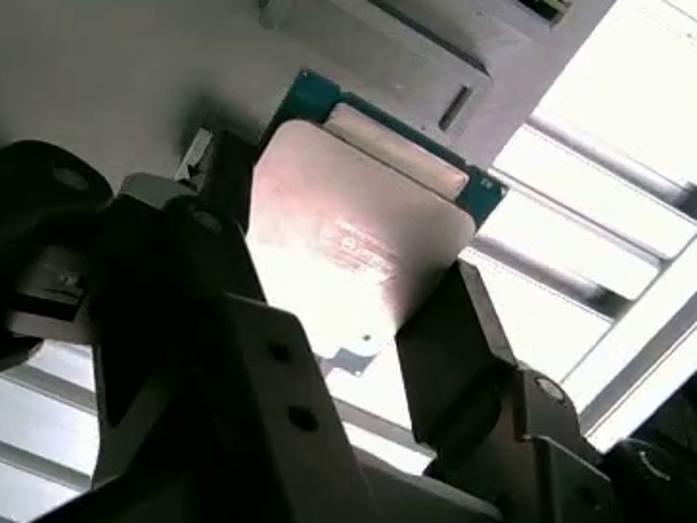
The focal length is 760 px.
1. Estimate how far from the lens point (387,485) is. A rough figure will do.
Around 3 in.
2. Can you tell how far point (491,2) is from the camera? A rough figure will do.
Around 7 in.
3. So how far away from us is point (399,198) in this picture? A rough figure will do.
Around 6 in.
4. How far apart are point (270,31) and point (87,211) in real space, point to point? A rough figure will do.
Around 4 in.
